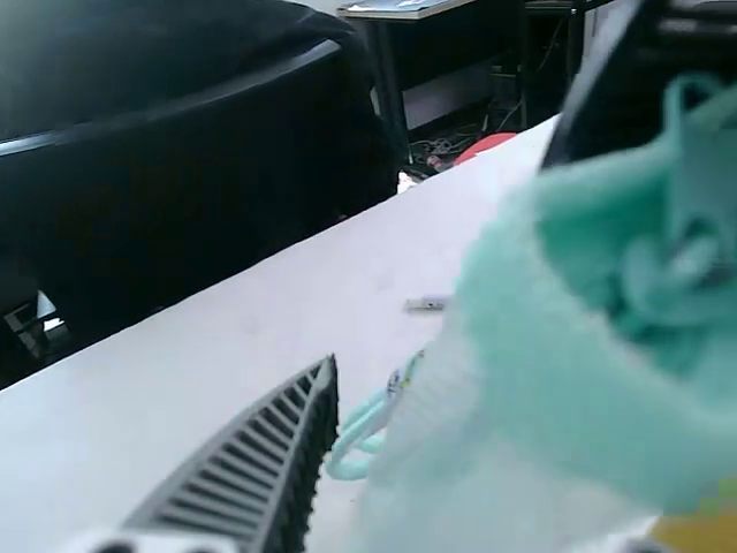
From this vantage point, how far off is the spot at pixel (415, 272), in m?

0.482 meters.

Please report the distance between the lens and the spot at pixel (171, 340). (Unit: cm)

46.2 centimeters.

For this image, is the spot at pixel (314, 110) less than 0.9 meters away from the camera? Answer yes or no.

Yes.

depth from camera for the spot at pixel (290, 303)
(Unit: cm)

47.8 centimeters.

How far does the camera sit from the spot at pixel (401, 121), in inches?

94.6 inches.

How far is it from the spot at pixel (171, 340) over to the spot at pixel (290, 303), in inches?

4.3 inches.

